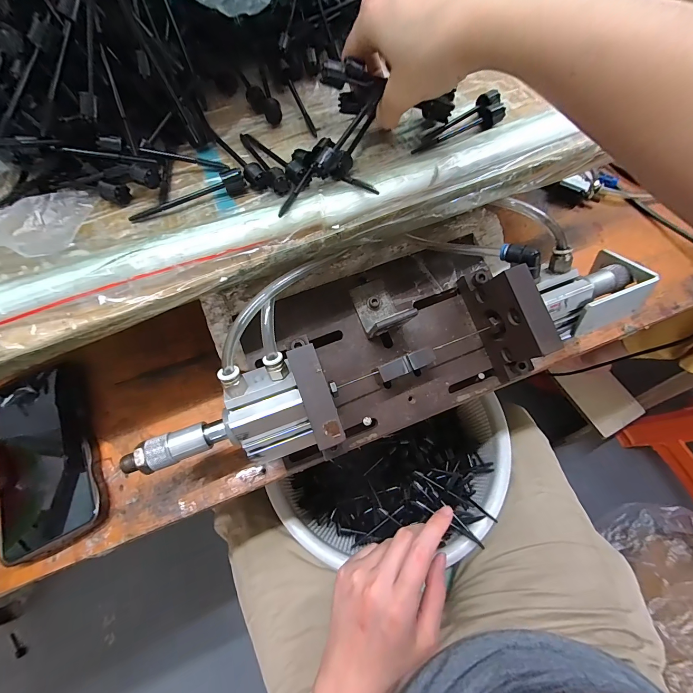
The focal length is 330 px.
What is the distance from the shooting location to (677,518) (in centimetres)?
58.6

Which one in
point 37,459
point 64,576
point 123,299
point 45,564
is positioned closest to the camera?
point 123,299

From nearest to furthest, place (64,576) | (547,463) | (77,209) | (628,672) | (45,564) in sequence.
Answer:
(77,209), (45,564), (628,672), (547,463), (64,576)

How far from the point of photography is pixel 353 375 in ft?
0.964

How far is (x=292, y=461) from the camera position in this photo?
0.280 meters

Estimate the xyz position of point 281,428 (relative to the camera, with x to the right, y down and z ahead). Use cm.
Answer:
(-4.7, 6.0, 23.8)

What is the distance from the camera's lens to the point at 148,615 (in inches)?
32.51

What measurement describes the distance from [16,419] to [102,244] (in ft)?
1.125

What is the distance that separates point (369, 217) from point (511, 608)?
0.428 m

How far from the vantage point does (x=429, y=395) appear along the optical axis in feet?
0.982

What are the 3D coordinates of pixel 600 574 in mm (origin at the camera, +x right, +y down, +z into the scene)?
(282, 253, 362)

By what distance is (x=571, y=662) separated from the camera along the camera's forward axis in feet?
0.946

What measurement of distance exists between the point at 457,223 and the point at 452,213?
100mm

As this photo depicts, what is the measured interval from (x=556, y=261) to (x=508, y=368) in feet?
0.315

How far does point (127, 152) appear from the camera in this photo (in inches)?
9.37

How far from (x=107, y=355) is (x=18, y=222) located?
0.535ft

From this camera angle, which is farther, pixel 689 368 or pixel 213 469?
pixel 689 368

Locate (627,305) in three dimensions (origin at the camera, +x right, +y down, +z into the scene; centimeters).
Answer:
(24.6, -3.6, 28.6)

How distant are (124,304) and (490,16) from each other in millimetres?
259

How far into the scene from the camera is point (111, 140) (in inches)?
9.18

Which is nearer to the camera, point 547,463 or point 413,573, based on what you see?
point 413,573

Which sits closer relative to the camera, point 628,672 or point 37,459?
point 628,672

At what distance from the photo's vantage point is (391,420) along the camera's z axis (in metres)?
0.293
